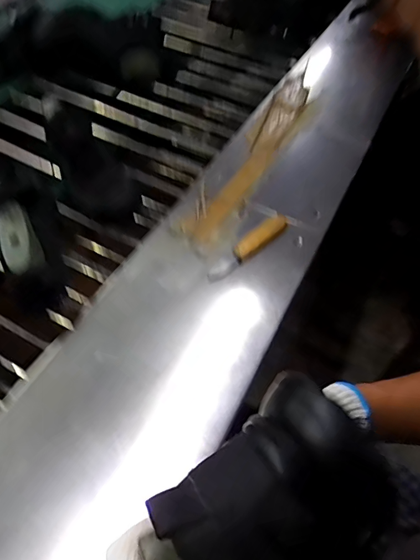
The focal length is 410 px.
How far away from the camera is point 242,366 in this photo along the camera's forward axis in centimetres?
50.5

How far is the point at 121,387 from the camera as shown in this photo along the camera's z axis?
0.48m

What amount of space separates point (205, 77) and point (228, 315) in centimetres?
68.4

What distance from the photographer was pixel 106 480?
433mm

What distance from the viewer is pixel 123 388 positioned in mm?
482

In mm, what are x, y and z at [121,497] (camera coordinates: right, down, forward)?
(-92, 225, 422)

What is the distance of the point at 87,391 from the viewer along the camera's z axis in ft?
1.57

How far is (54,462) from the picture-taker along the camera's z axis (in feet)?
1.46

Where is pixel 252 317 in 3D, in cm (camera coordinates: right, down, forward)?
(5.7, 5.0, 53.8)

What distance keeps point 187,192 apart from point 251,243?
0.551 feet

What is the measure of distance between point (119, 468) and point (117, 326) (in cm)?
17.4

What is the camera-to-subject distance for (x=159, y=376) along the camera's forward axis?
49.4 centimetres

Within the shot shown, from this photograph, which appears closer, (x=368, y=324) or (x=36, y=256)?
(x=36, y=256)

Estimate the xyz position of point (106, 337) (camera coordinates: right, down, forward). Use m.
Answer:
(-0.133, 0.074, 0.523)

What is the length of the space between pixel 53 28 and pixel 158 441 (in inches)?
34.36

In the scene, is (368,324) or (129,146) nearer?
(129,146)

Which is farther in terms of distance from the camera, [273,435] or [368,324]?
[368,324]

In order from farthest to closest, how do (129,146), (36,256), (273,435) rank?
(129,146)
(36,256)
(273,435)

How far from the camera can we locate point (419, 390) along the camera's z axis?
16.37 inches

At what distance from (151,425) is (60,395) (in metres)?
0.11

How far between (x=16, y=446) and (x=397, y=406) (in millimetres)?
407

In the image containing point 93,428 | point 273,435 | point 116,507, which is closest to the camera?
point 273,435

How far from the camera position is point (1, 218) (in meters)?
0.53
